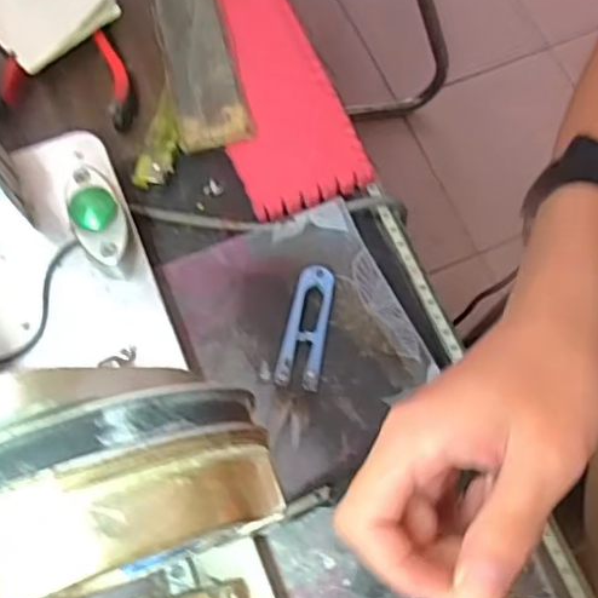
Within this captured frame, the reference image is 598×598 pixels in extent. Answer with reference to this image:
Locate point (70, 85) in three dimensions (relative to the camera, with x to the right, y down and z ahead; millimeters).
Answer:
(-143, -133, 452)

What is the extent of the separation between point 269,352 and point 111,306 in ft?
0.293

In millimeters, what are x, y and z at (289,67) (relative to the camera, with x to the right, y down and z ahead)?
(-5, -143, 447)

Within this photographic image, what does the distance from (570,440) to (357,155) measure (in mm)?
239

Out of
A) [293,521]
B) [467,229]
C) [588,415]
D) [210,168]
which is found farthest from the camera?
[467,229]

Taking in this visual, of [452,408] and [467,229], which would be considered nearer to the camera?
[452,408]

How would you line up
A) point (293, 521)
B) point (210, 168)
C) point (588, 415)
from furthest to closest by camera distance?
point (210, 168)
point (293, 521)
point (588, 415)

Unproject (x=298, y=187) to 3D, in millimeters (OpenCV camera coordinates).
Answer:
(0, -65, 420)

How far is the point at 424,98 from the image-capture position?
120.9 cm

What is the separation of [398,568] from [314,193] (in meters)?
0.247

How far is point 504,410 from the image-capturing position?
0.780 ft

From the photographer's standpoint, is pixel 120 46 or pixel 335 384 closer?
pixel 335 384

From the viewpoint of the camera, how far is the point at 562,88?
50.34 inches

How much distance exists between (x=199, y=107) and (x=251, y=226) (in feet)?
0.264

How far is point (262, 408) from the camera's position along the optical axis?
0.386 m

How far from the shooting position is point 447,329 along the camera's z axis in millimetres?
404

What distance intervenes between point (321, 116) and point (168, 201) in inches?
4.16

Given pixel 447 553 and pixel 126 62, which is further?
pixel 126 62

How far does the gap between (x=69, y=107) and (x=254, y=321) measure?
0.182 metres

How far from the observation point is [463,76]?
4.103 feet

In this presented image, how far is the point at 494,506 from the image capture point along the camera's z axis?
230 mm

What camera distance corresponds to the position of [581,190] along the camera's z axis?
299 millimetres

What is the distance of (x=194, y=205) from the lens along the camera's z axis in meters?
0.427
